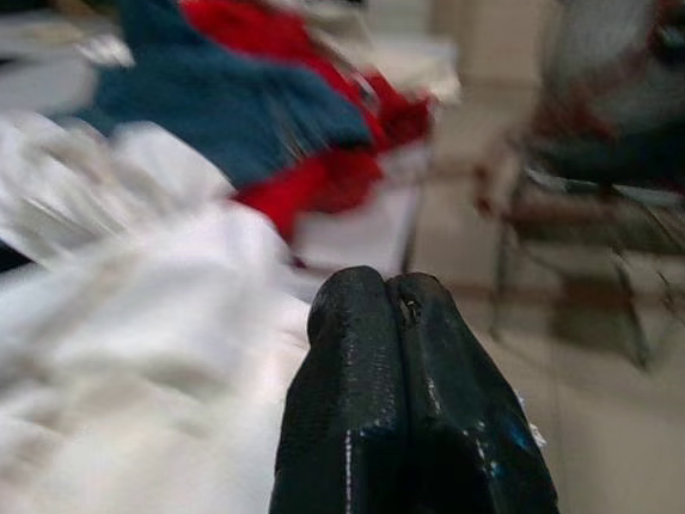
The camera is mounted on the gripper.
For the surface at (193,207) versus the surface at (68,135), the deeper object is the surface at (68,135).
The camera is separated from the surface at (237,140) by 41.4 cm.
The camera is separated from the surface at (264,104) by 42.5 cm.
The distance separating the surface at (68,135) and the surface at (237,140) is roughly 13.5 cm.
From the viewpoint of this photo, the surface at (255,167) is 38.6 cm away.
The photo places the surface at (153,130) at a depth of 35.1 cm.
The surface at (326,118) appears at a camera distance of 39.0 cm.
